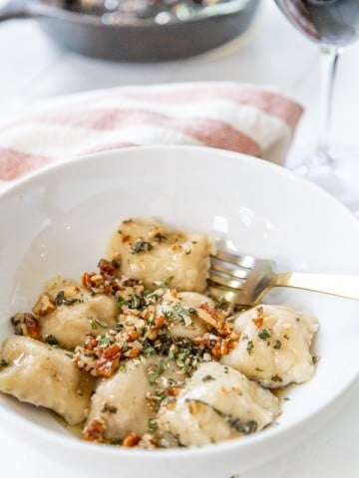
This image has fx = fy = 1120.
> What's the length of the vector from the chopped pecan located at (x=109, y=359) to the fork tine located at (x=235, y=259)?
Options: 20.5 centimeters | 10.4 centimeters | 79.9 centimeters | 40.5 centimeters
10.4 centimeters
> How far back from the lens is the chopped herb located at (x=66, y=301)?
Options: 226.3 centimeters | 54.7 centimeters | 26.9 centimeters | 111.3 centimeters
54.7 centimeters
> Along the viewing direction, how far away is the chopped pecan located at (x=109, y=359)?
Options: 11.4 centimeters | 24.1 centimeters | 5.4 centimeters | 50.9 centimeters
50.9 centimeters
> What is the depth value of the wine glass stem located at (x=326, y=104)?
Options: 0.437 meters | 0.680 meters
0.680 meters
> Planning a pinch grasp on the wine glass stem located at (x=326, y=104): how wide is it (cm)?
0.7 centimeters
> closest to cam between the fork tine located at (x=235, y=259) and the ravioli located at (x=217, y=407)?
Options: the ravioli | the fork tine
the ravioli
